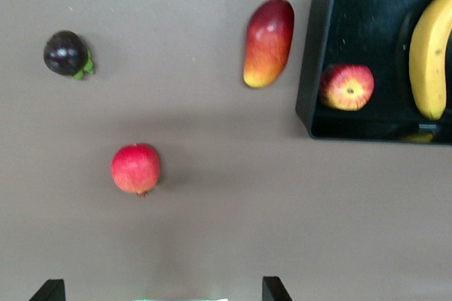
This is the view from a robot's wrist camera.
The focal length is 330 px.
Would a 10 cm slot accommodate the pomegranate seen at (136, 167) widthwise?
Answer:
yes
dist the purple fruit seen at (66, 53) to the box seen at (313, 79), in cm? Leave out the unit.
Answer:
33.2
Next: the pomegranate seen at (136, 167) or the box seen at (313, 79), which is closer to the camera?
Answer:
box
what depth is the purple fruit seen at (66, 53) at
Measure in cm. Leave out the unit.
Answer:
45.3
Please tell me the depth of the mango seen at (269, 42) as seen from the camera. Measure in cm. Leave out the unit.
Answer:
44.3
